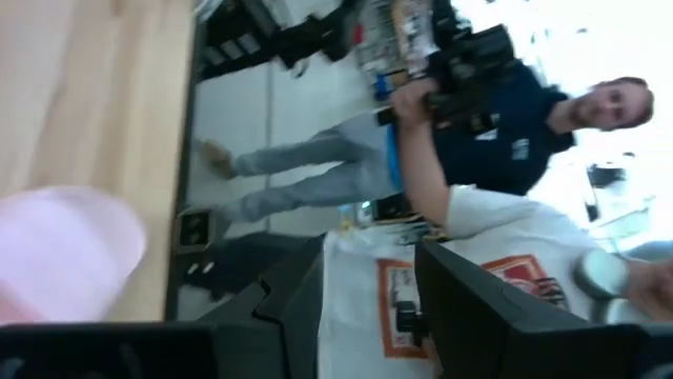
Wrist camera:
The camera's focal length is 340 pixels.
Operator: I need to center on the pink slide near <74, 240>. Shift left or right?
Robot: left
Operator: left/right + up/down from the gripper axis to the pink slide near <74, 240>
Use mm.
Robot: 188mm to the left, 51mm down
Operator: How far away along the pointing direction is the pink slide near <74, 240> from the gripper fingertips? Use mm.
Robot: 104mm
